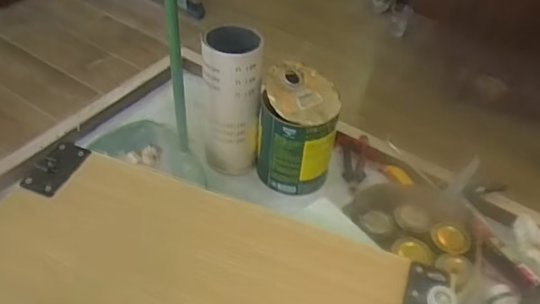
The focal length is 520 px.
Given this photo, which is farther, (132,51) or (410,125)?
(132,51)

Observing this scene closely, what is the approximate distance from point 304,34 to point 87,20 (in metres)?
0.911

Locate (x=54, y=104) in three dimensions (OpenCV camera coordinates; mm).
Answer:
(-738, -164, 1788)

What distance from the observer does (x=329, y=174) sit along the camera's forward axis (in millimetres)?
1197

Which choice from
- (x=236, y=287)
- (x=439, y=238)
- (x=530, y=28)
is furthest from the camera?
(x=530, y=28)

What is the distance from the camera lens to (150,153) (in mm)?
1151

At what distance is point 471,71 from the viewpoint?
208.9 cm

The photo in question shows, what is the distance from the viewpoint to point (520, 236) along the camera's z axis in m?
1.048

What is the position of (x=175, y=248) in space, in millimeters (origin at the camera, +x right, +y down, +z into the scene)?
(-101, 103, 560)

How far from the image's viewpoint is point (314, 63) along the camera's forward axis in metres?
2.120

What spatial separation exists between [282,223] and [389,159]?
64.2cm

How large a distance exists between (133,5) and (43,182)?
5.758 feet

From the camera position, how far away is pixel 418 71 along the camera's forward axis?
2.113 metres

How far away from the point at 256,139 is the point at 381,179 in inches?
12.11

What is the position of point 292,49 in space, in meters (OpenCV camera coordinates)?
(0.095, -0.427, 2.184)

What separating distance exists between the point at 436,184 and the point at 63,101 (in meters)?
1.302

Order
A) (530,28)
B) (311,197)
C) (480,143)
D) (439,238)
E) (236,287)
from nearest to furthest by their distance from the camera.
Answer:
(236,287) < (439,238) < (311,197) < (480,143) < (530,28)

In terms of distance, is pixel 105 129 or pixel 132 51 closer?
pixel 105 129

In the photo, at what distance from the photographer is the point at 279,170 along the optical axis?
1.071m

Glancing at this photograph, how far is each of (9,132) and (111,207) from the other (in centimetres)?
124.6

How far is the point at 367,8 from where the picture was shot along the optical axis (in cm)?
243.0

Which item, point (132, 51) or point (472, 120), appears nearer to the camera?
point (472, 120)

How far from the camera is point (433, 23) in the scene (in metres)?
2.308
